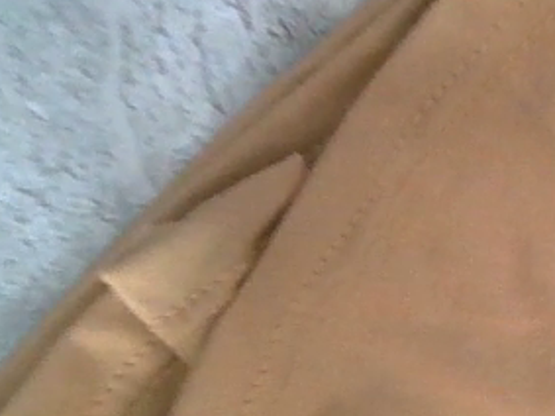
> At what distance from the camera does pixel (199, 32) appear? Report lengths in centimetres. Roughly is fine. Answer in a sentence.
Pixel (199, 32) has a depth from the camera of 13 cm.
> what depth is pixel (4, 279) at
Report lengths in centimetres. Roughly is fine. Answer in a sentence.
Pixel (4, 279) has a depth from the camera of 14 cm.
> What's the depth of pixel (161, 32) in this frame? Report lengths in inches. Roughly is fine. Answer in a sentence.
Looking through the camera, pixel (161, 32) is about 5 in away.
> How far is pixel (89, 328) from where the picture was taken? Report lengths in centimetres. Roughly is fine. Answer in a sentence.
The camera sees pixel (89, 328) at a depth of 14 cm.
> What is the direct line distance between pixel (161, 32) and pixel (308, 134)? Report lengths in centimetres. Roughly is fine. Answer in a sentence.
Pixel (161, 32) and pixel (308, 134) sit about 3 cm from each other.
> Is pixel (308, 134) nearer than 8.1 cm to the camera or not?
No
